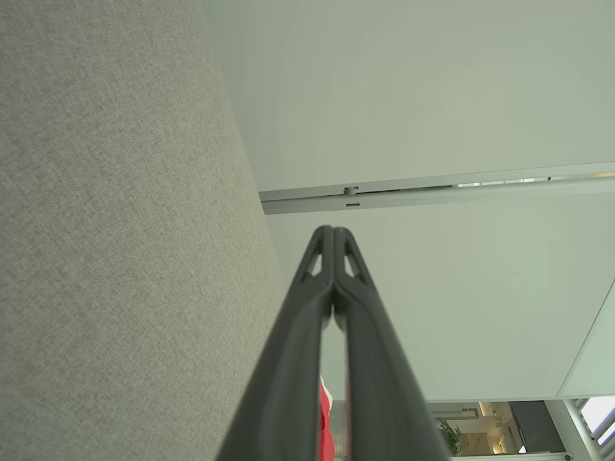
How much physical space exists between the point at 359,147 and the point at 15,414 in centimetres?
63.9

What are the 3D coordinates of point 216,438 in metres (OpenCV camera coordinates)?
(-0.077, 0.177, 0.270)

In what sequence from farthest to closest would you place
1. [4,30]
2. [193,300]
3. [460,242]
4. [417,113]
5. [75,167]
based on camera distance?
[460,242], [417,113], [193,300], [75,167], [4,30]

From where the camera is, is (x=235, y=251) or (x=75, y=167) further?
(x=235, y=251)

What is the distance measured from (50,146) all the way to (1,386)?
0.332ft

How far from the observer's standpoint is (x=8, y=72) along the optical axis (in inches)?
4.88

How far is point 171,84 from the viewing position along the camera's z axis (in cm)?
22.8

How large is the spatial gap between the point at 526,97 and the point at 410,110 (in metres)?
0.222

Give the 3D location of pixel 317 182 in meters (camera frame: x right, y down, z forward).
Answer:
(0.024, -0.114, 0.727)

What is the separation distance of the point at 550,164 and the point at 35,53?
840 millimetres

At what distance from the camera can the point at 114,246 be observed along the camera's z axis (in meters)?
0.176

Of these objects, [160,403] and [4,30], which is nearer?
[4,30]

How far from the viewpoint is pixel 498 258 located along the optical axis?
80.3 centimetres

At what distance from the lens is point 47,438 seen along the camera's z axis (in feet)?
0.457

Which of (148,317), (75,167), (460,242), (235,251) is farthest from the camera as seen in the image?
(460,242)

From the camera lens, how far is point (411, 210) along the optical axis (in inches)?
29.65

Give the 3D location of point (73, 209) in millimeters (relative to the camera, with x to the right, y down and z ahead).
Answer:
(-112, -10, 152)

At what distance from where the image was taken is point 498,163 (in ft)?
2.156

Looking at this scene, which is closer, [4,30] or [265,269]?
[4,30]

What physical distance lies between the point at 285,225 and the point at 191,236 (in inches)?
22.43

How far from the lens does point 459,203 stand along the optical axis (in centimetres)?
72.8

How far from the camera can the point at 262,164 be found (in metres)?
0.713

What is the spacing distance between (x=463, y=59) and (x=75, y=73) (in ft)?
1.993
